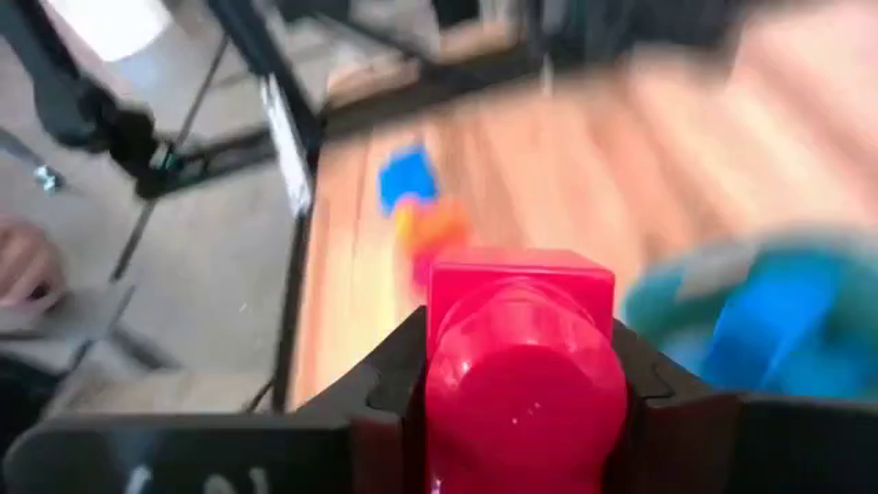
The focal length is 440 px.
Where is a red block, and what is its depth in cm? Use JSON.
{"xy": [521, 360], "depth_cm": 5.8}
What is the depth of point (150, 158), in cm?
61.0
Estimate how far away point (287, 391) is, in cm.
39.1
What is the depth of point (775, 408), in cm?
3.8
